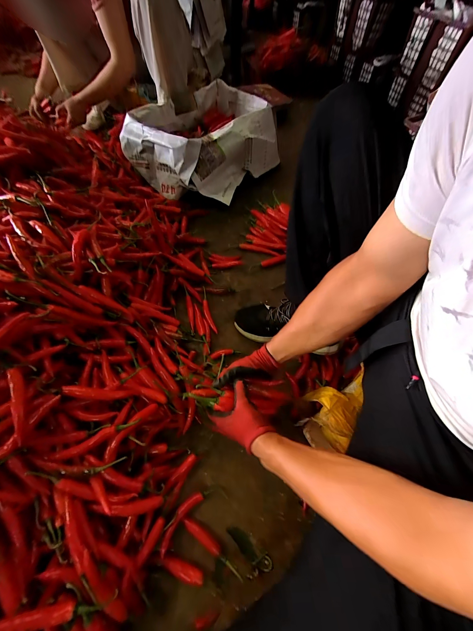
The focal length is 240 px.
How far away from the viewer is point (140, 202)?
0.800m

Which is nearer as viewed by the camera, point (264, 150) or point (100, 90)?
point (264, 150)

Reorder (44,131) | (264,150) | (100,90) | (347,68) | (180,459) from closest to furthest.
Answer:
(180,459) → (44,131) → (264,150) → (100,90) → (347,68)

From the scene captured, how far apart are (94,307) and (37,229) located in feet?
0.740

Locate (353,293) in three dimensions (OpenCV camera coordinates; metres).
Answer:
(0.169, -0.031, 0.353)

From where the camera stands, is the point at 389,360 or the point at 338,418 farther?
the point at 338,418

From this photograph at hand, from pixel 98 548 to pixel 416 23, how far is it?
2.158m

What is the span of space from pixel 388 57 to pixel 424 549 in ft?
7.000

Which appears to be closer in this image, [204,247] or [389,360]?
[389,360]

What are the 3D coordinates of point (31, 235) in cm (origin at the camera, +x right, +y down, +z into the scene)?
(-47.5, -18.4, 56.5)

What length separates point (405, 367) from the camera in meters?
0.345

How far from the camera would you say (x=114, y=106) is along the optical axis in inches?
49.46

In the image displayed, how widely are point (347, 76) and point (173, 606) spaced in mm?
2597

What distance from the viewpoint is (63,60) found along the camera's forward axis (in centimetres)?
108.7

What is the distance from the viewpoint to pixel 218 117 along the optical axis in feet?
3.485

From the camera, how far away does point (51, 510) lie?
0.392 metres

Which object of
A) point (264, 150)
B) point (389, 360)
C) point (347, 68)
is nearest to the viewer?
point (389, 360)

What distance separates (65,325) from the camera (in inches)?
19.79

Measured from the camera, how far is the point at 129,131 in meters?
0.860

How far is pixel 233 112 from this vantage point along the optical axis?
3.516ft

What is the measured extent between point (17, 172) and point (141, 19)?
0.824 meters

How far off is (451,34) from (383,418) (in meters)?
1.689

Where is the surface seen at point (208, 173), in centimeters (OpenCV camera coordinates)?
(-9.7, -49.6, 85.3)
